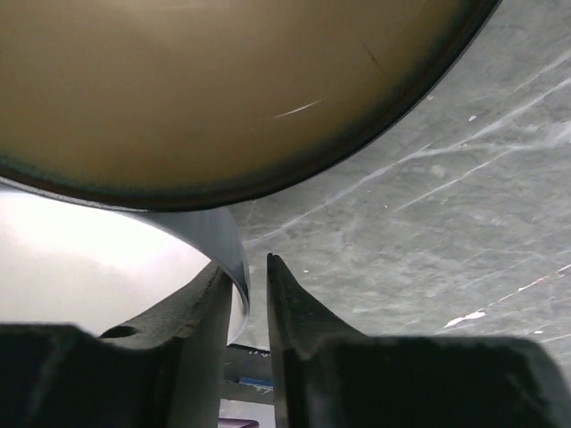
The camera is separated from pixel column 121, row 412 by 42 mm.
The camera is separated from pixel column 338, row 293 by 264 mm.
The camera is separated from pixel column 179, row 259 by 166 mm.
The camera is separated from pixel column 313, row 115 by 89 mm.
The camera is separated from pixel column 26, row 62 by 85 mm.
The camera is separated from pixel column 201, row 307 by 89 mm.
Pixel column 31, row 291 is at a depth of 151 mm.
